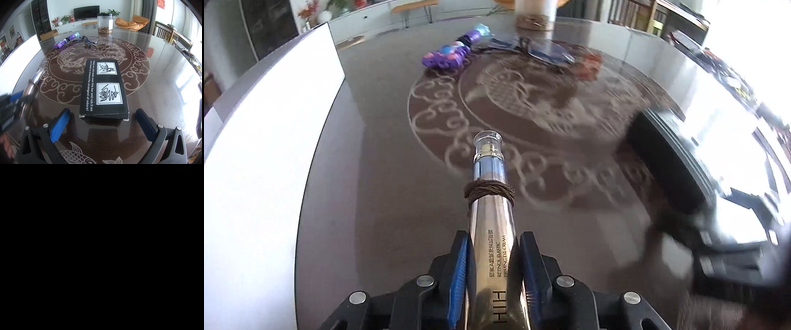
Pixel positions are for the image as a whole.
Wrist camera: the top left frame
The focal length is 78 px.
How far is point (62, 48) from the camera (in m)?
0.251
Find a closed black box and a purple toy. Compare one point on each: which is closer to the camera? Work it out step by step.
Closed black box: pixel (104, 88), depth ≈ 9.9 cm
Purple toy: pixel (65, 41), depth ≈ 25.7 cm
Depths: 9.9 < 25.7
Answer: closed black box
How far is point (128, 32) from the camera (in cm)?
38.7
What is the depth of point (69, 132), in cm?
9.5
